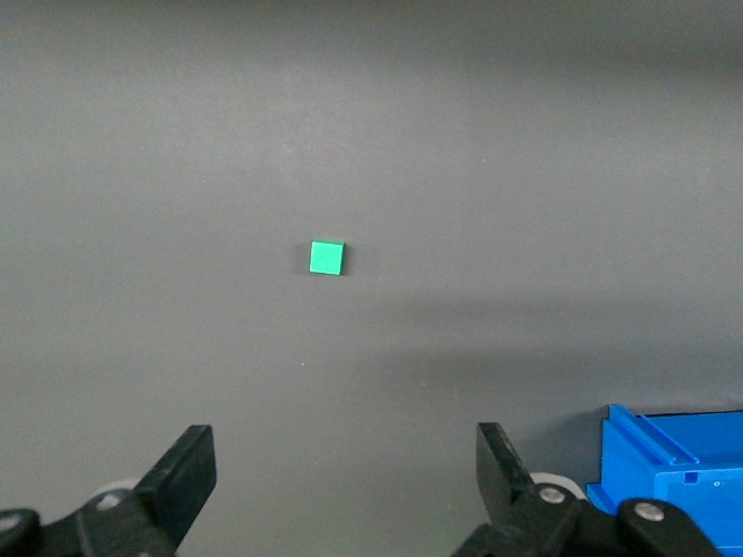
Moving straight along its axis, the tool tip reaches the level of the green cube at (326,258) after 37.9 centimeters.
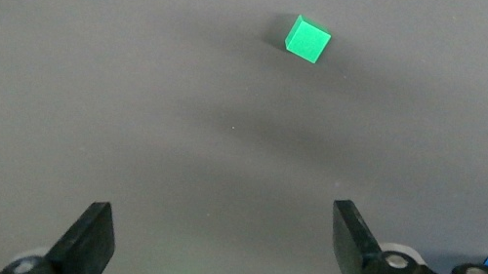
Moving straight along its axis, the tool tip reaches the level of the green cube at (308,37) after 25.5 centimeters.
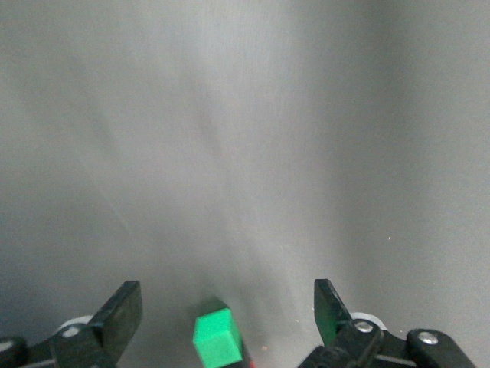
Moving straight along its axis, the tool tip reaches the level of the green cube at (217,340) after 10.8 centimeters.
